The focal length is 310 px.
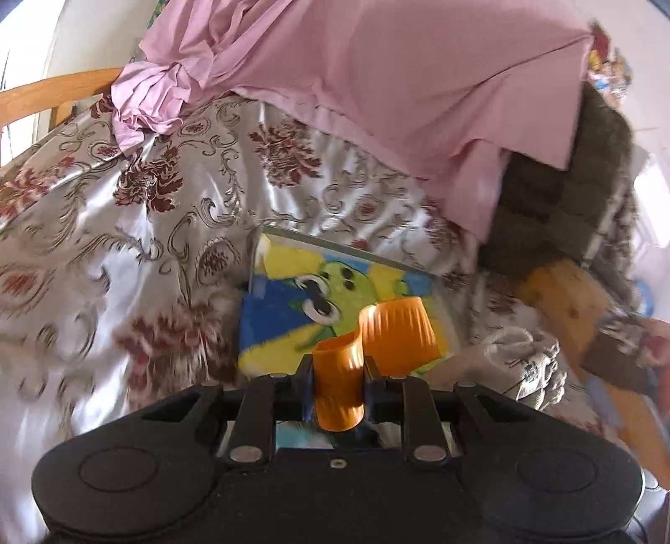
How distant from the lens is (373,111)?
2.678ft

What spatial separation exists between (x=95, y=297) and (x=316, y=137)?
523 millimetres

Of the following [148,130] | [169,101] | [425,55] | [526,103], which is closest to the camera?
[148,130]

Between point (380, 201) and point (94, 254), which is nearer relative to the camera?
point (94, 254)

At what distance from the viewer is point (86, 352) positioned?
203 millimetres

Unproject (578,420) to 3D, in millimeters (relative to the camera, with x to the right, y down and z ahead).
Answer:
(422, 231, 393)

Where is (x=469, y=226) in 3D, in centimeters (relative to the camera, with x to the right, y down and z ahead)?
(32.4, -15.5, 71.8)

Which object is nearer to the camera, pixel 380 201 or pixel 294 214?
pixel 294 214

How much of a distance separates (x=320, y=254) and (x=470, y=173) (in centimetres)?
46.3

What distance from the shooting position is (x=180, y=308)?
317 mm

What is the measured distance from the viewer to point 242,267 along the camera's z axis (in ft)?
1.407

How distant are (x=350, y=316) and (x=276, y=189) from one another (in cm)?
25.4

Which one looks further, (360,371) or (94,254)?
(94,254)

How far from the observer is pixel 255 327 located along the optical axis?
349mm

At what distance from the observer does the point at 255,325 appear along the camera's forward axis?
1.148 ft

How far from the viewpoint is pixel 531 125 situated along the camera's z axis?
0.614 m

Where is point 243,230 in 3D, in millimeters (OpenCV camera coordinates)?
(-144, -90, 459)

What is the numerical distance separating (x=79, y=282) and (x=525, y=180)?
35.64 inches

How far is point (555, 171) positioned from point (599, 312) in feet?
1.202

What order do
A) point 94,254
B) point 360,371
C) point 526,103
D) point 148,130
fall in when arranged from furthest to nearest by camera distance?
point 526,103, point 148,130, point 94,254, point 360,371

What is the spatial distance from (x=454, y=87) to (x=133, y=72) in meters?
0.908

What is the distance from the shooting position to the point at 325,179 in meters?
0.578

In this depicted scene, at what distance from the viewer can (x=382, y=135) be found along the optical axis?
85.6 cm
